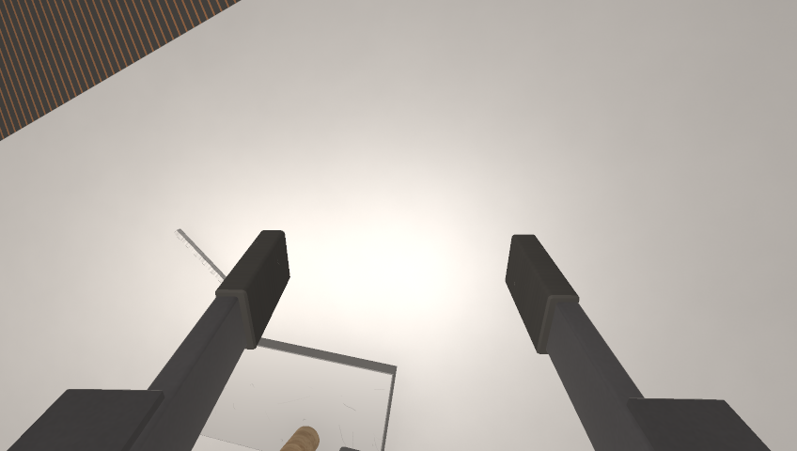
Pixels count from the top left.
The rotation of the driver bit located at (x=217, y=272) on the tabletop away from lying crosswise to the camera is 43°.
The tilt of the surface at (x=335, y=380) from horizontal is 0°.
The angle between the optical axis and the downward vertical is 9°.
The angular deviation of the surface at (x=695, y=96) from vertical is 90°.
